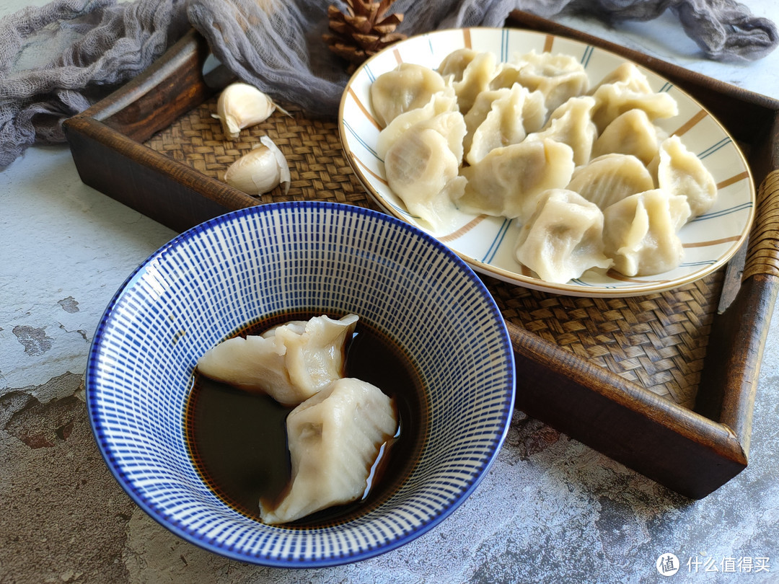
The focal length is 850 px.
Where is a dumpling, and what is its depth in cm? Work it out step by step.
Position in the image: (283, 358)
Endpoints: (200, 372), (343, 347)
Size in the image = √((343 - 200)² + (372 - 347)²) = 145 px
True size ≈ 5.3 cm
Depth = focal length · true size / size in the image = 850 · 5.3 / 145 = 31.1 cm
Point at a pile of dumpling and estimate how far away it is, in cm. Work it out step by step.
Position in the image: (543, 158)
Endpoints: (372, 102), (707, 210)
Size in the image = √((707 - 372)² + (210 - 102)²) = 352 px
True size ≈ 16.8 cm
Depth = focal length · true size / size in the image = 850 · 16.8 / 352 = 40.6 cm
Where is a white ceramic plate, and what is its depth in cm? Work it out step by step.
Position in the image: (502, 231)
Endpoints: (342, 103), (751, 224)
Size in the image = √((751 - 342)² + (224 - 103)²) = 427 px
True size ≈ 20.5 cm
Depth = focal length · true size / size in the image = 850 · 20.5 / 427 = 40.8 cm
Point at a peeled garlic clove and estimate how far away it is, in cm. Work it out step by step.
Position in the image: (260, 169)
Endpoints: (225, 182), (285, 159)
Size in the image = √((285 - 225)² + (182 - 159)²) = 64 px
True size ≈ 3.0 cm
Depth = focal length · true size / size in the image = 850 · 3.0 / 64 = 39.8 cm
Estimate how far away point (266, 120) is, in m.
0.45
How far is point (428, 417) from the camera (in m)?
0.31
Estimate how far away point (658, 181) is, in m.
0.40
